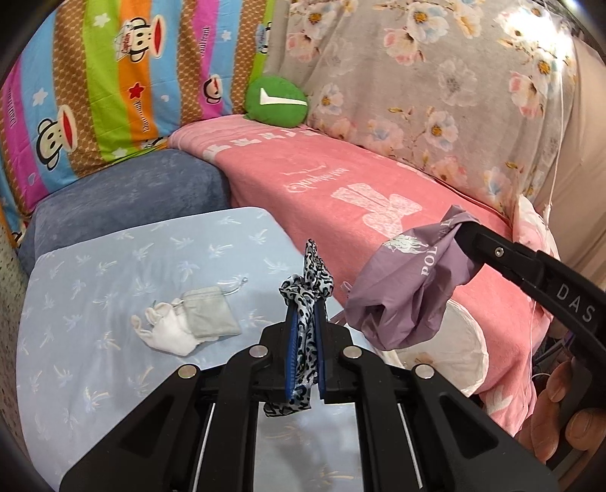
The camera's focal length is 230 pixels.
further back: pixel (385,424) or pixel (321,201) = pixel (321,201)
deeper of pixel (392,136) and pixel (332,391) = pixel (392,136)
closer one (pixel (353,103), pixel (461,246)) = pixel (461,246)
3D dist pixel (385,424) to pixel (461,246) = 113 millimeters
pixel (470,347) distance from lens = 371 millimeters
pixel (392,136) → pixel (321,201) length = 669 millimeters
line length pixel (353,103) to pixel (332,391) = 1191 millimeters
